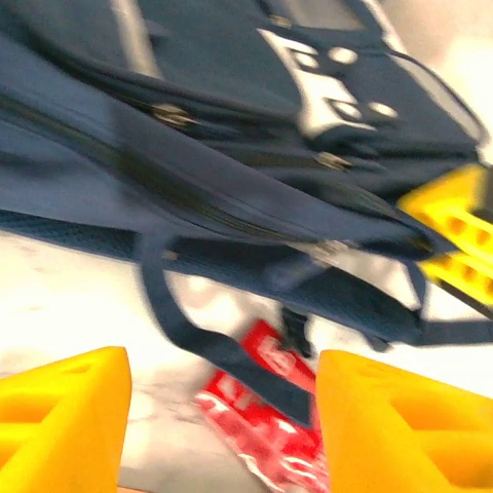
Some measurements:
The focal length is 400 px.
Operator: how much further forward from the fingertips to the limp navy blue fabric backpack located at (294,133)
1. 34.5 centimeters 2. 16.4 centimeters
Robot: 2
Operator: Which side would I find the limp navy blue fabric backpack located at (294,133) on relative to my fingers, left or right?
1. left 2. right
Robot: 2
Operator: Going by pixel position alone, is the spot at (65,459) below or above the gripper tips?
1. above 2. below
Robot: 2
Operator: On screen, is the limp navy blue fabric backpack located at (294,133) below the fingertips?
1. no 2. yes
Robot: 1
